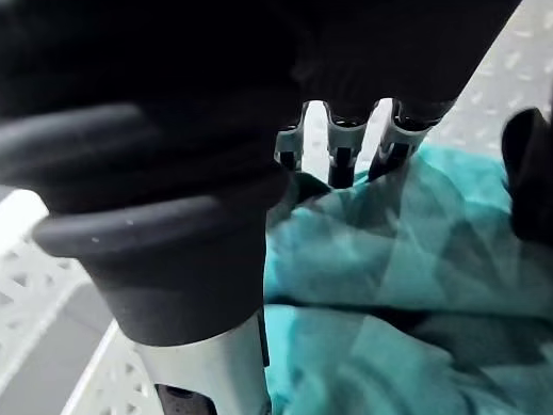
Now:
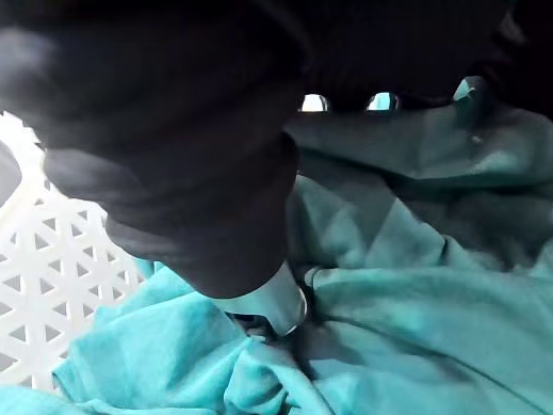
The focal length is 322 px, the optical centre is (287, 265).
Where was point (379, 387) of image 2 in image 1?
out of view
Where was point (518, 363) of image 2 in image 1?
out of view
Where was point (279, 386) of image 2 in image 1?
out of view
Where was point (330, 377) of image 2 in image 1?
out of view
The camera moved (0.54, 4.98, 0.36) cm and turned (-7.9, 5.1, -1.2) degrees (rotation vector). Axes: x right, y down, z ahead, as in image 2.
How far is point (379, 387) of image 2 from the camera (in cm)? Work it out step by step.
In image 1: out of view, so can't triangulate
Depth ≈ 8.8 cm
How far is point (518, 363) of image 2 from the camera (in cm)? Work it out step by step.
In image 1: out of view, so can't triangulate
Depth ≈ 8.6 cm
